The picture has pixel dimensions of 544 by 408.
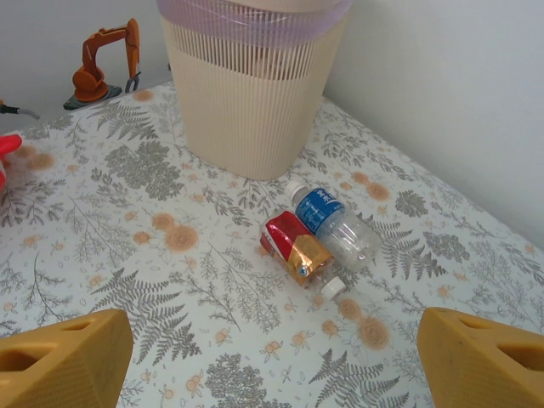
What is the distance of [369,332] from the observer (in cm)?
42.7

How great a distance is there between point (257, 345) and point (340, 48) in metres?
0.631

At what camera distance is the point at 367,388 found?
38.6cm

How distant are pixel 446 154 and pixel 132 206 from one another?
58.2 centimetres

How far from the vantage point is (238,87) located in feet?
1.421

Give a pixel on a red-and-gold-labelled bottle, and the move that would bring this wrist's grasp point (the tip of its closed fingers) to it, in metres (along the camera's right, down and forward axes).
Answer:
(298, 251), offset (0.032, 0.027, 0.334)

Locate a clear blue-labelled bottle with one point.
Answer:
(326, 222)

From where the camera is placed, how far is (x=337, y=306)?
445 mm

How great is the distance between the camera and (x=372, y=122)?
2.470 ft

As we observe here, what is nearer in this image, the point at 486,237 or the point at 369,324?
the point at 369,324

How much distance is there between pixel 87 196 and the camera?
514 mm

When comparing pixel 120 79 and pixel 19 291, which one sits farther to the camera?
pixel 120 79

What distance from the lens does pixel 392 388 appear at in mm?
389

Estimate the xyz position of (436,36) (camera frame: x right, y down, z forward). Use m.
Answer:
(0.283, -0.287, 0.573)

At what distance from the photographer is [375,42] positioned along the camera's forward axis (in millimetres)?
664

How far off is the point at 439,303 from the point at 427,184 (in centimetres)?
23.7

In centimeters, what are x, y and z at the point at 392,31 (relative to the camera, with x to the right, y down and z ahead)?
(22.6, -32.4, 62.8)

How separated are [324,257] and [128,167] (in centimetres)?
36.2

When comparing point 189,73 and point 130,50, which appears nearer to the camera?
point 189,73
